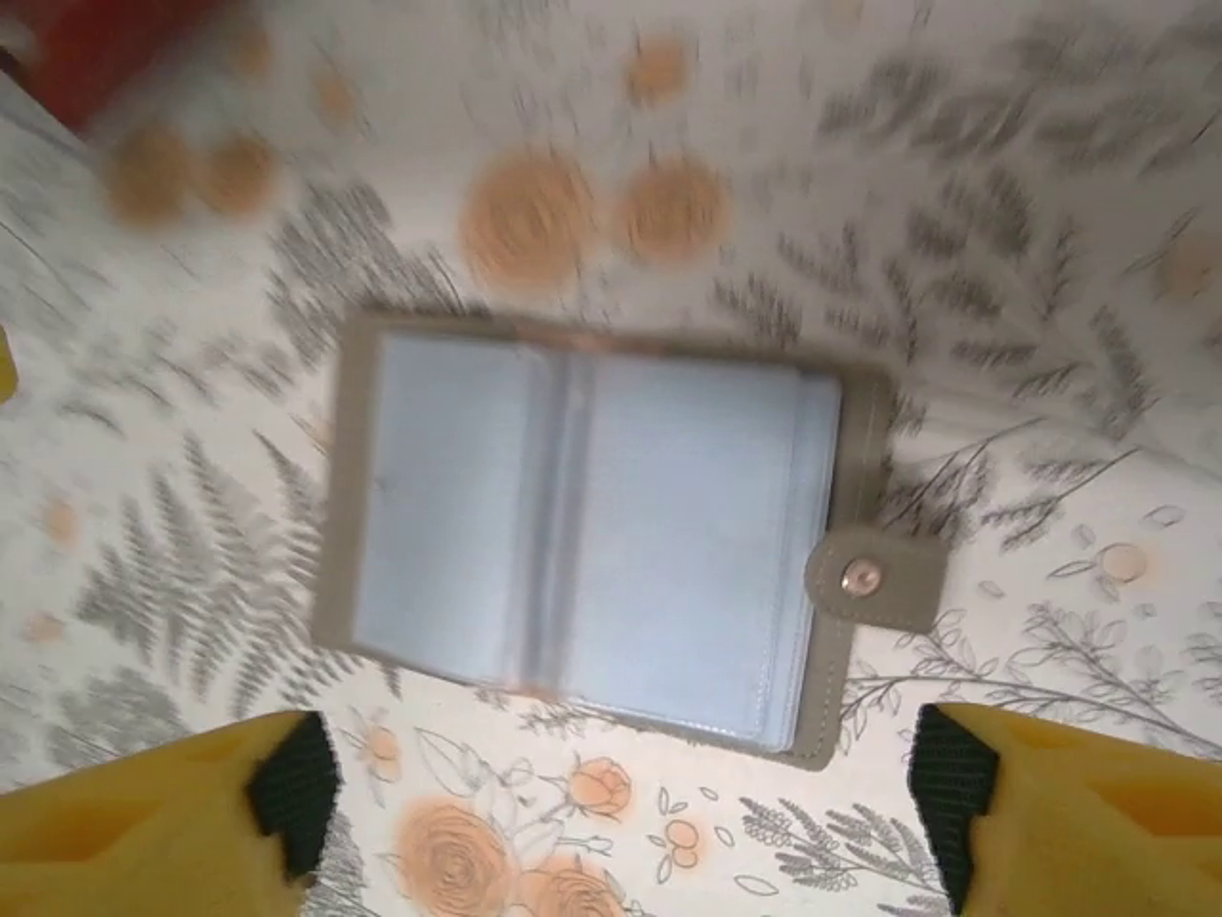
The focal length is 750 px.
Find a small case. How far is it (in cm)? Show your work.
Pixel: (617, 526)
Edge pixels: (329, 504), (941, 577)
Size in the image = √((941 - 329)² + (577 - 504)²) = 616 px
Real size ≈ 17.4 cm
Distance = focal length × real size / size in the image = 750 × 17.4 / 616 = 21.2 cm
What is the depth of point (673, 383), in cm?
20.0
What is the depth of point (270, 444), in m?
0.243
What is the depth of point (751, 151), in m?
0.191
